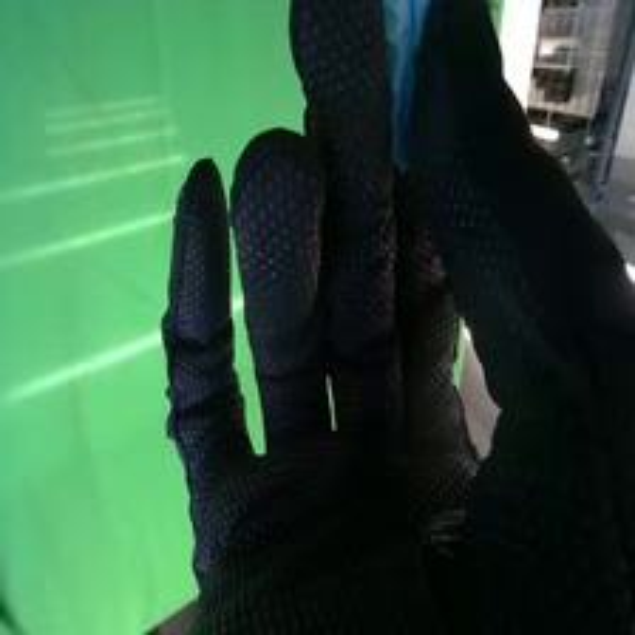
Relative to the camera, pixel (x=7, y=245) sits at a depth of 60.4 cm.
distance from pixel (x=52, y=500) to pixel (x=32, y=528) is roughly 5.6 cm
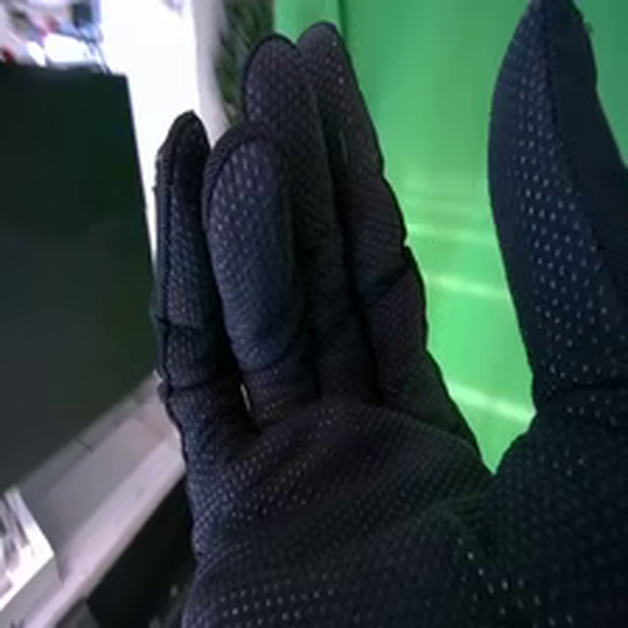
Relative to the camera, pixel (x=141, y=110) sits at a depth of 319.5 cm.
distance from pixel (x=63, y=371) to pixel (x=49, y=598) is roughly 280.3 cm
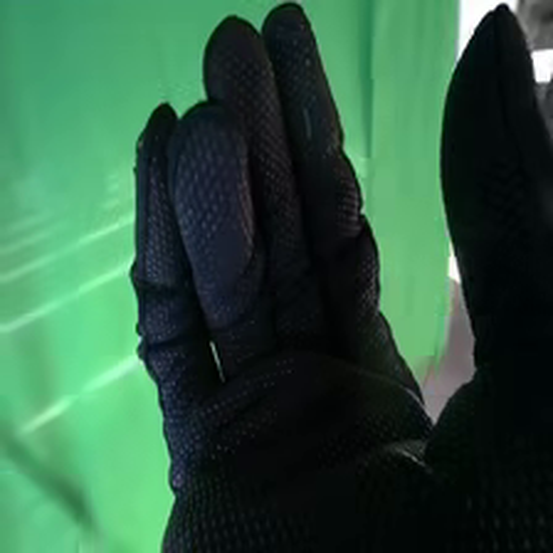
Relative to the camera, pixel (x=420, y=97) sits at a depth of 100.6 cm.
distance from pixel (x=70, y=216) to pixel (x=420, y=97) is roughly 113.0 cm
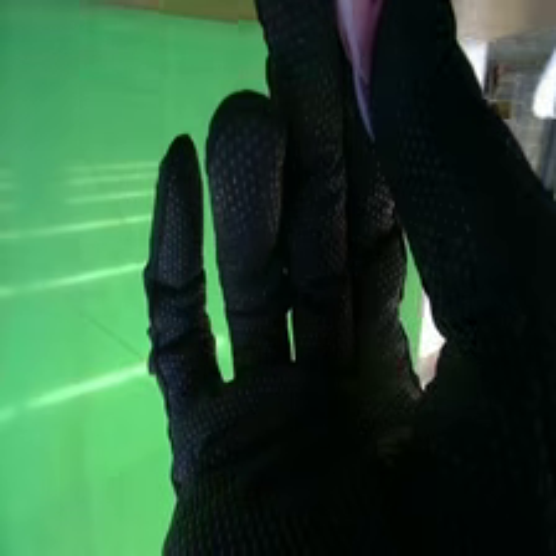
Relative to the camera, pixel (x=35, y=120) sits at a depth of 60.3 cm.
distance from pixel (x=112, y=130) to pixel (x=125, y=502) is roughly 60.1 cm
